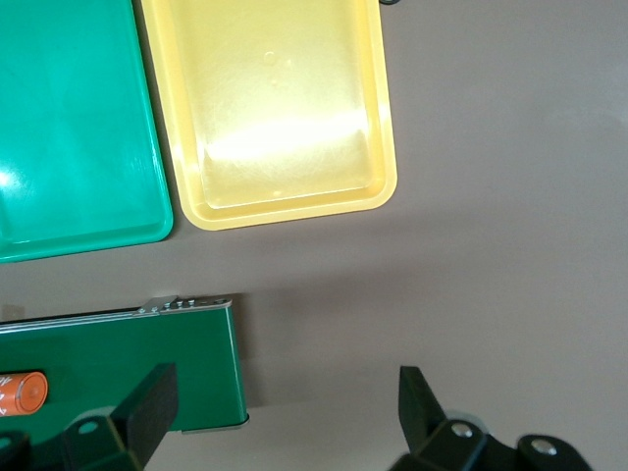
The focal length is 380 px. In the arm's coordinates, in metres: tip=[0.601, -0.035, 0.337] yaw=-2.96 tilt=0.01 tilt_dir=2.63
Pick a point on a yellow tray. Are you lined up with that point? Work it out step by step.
Yellow tray: pixel (273, 87)
Spot straight below the gripper: (303, 251)
Error right in the image ≈ -0.035 m
Error up in the image ≈ 0.205 m
Image right, in the arm's axes = (cos(yaw), sin(yaw)) = (cos(-2.96), sin(-2.96)) = (-0.984, -0.181)
Image up, in the arm's axes = (-sin(yaw), cos(yaw)) = (0.181, -0.984)
Move = error right × image right + error up × image up = -0.035 × (-0.984, -0.181) + 0.205 × (0.181, -0.984) = (0.072, -0.195) m
New position = tip + move = (0.601, -0.035) + (0.072, -0.195) = (0.673, -0.230) m
Length of the move = √(0.072² + (-0.195)²) = 0.208 m
Lined up (within 0.02 m)? 0.208 ≥ 0.02, so no
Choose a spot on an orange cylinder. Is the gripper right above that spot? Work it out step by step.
Orange cylinder: pixel (23, 390)
Spot straight below the gripper: (303, 251)
Error right in the image ≈ -0.313 m
Error up in the image ≈ -0.138 m
Image right, in the arm's axes = (cos(yaw), sin(yaw)) = (cos(-2.96), sin(-2.96)) = (-0.984, -0.181)
Image up, in the arm's axes = (-sin(yaw), cos(yaw)) = (0.181, -0.984)
Move = error right × image right + error up × image up = -0.313 × (-0.984, -0.181) + (-0.138) × (0.181, -0.984) = (0.283, 0.192) m
New position = tip + move = (0.601, -0.035) + (0.283, 0.192) = (0.884, 0.157) m
Length of the move = √(0.283² + 0.192²) = 0.342 m
Lined up (within 0.02 m)? 0.342 ≥ 0.02, so no
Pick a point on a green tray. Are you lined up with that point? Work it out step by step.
Green tray: pixel (83, 188)
Spot straight below the gripper: (303, 251)
Error right in the image ≈ -0.279 m
Error up in the image ≈ 0.085 m
Image right, in the arm's axes = (cos(yaw), sin(yaw)) = (cos(-2.96), sin(-2.96)) = (-0.984, -0.181)
Image up, in the arm's axes = (-sin(yaw), cos(yaw)) = (0.181, -0.984)
Move = error right × image right + error up × image up = -0.279 × (-0.984, -0.181) + 0.085 × (0.181, -0.984) = (0.290, -0.033) m
New position = tip + move = (0.601, -0.035) + (0.290, -0.033) = (0.891, -0.068) m
Length of the move = √(0.290² + (-0.033)²) = 0.292 m
Lined up (within 0.02 m)? 0.292 ≥ 0.02, so no
